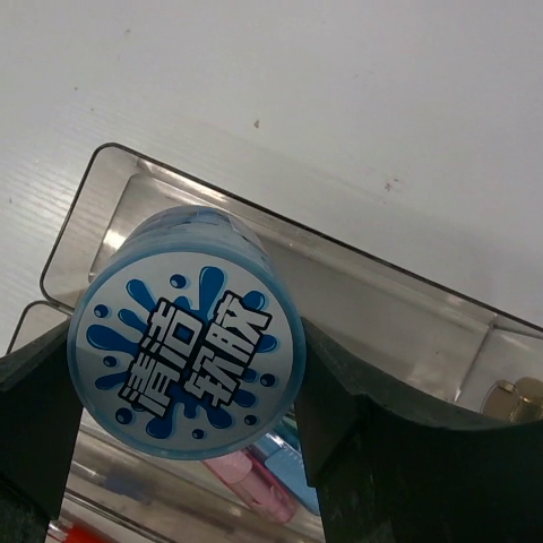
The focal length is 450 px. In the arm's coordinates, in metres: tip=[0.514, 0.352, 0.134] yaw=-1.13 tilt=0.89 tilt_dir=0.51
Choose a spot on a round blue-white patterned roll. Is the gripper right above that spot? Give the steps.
Round blue-white patterned roll: at (188, 336)
Spot straight below the gripper: (189, 325)
Error right in the image ≈ 0.005 m
Error up in the image ≈ 0.001 m
Image right, in the arm's axes = (cos(yaw), sin(yaw)) = (cos(-1.13), sin(-1.13)) = (0.427, -0.904)
Image up, in the arm's axes = (-sin(yaw), cos(yaw)) = (0.904, 0.427)
Move = error right · image right + error up · image up = 0.005 · (0.427, -0.904) + 0.001 · (0.904, 0.427) = (0.003, -0.004) m
Goal = tip + move = (0.514, 0.352) + (0.003, -0.004) = (0.517, 0.348) m
Length of the move = √(0.003² + (-0.004)²) = 0.005 m
Lined up (within 0.02 m)? 0.005 < 0.02, so yes
